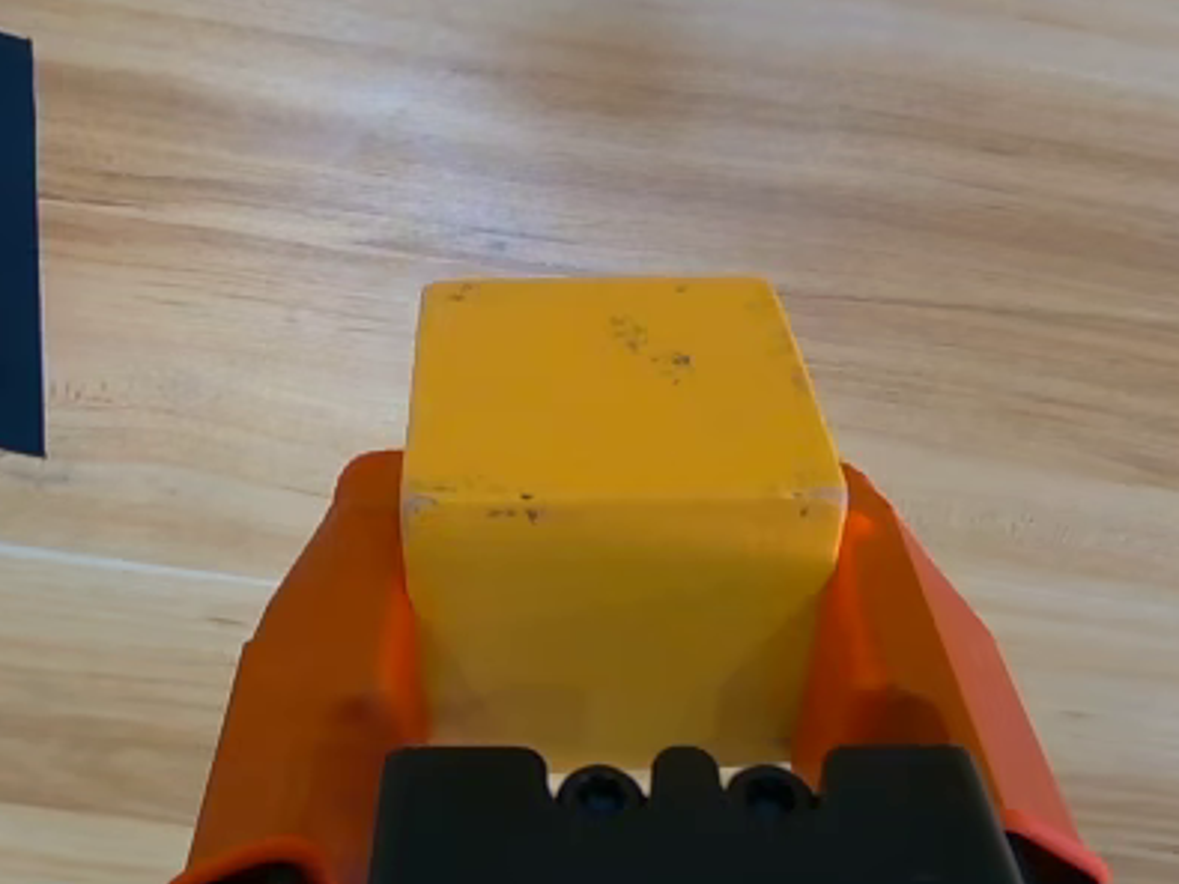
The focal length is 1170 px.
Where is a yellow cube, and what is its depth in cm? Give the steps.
Pixel: (622, 491)
Opposite edges: (404, 522), (840, 522)
Size in pixels = 840 - 404 = 436 px
True size ≈ 4.4 cm
Depth = focal length · true size / size in pixels = 1170 · 4.4 / 436 = 11.8 cm
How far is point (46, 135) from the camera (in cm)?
25.9
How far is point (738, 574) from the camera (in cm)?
12.3
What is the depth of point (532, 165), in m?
0.260
